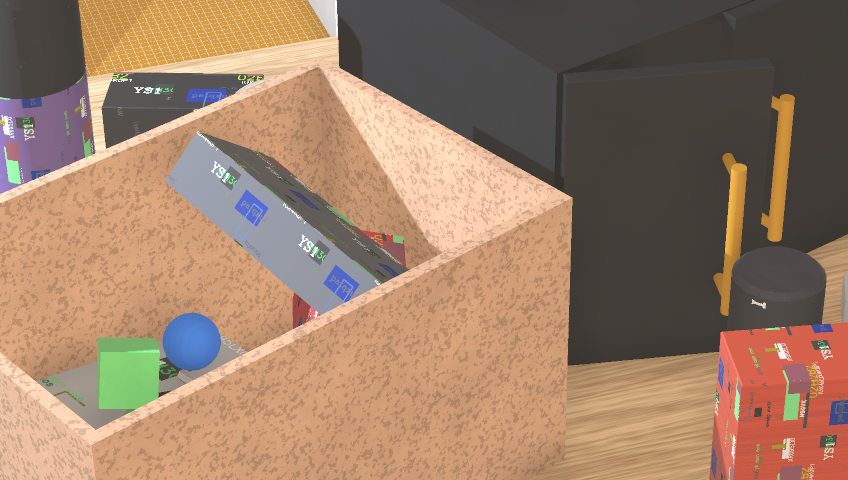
how far away is the box at column 281, row 222 from the camera in this shot
I need it in metres. Answer: 1.43m
Depth to the ball at column 191, row 341, please. I need it in metres. Answer: 1.49m
the camera and the cube at column 127, row 372 less than 3m apart? Answer yes or no. Answer: yes
Estimate, in the real 3D scene, the distance from the box at column 281, row 222 to the ball at column 191, row 341. I need it in metres. Answer: 0.12m
